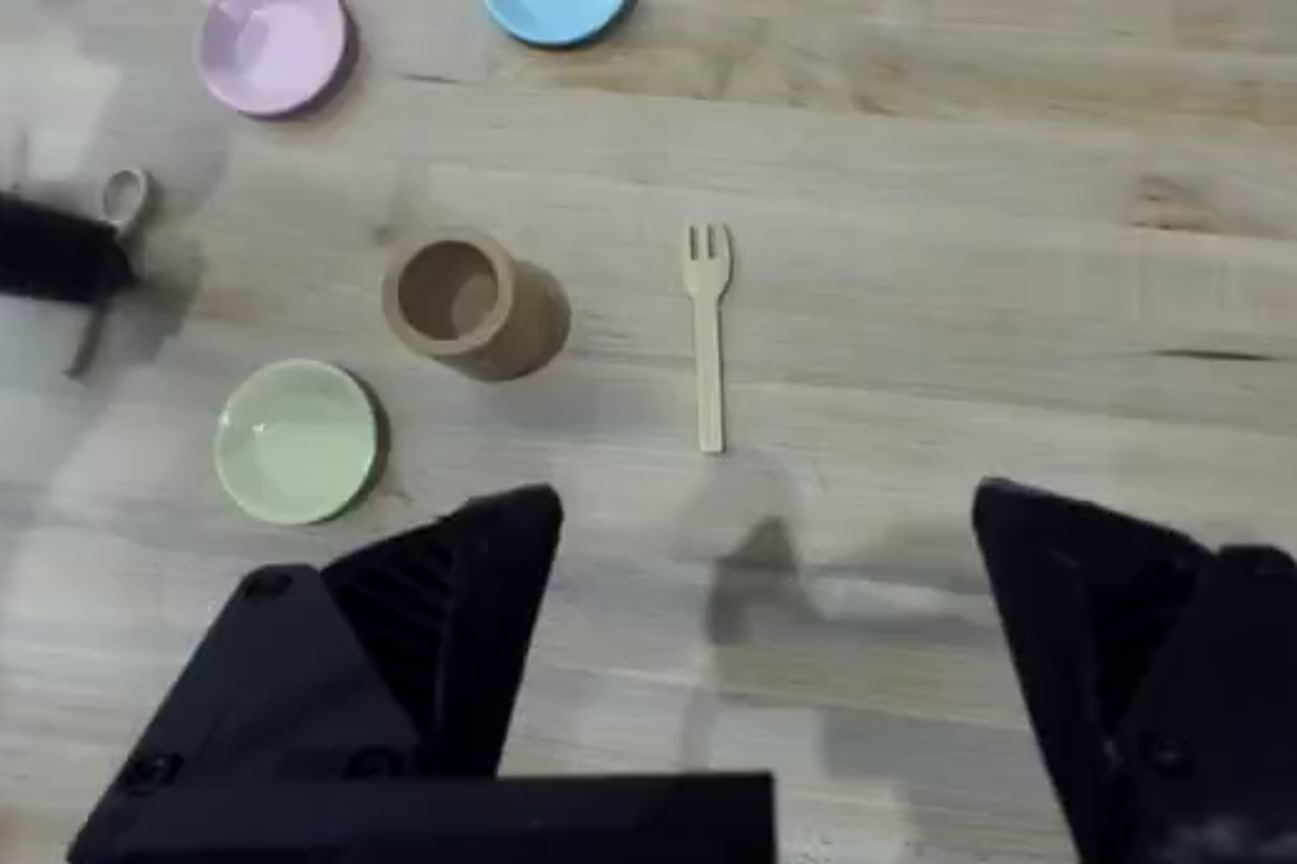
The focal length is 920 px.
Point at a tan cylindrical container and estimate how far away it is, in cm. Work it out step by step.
Position in the image: (461, 284)
Opposite edges: (394, 265), (559, 348)
Apparent size = sqrt((559 - 394)^2 + (348 - 265)^2) = 185 px
Actual size ≈ 8.2 cm
Depth = focal length * actual size / apparent size = 920 * 8.2 / 185 = 40.8 cm
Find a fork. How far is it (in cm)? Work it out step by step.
Position in the image: (707, 239)
Opposite edges: (707, 226), (707, 452)
Apparent size = 452 - 226 = 226 px
Actual size ≈ 11.0 cm
Depth = focal length * actual size / apparent size = 920 * 11.0 / 226 = 44.8 cm
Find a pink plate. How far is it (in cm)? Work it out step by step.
Position in the image: (274, 41)
Opposite edges: (199, 57), (344, 57)
Apparent size = 344 - 199 = 145 px
Actual size ≈ 7.6 cm
Depth = focal length * actual size / apparent size = 920 * 7.6 / 145 = 48.2 cm
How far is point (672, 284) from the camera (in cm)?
44.3
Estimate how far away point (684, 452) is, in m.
0.43
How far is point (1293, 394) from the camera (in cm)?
41.8
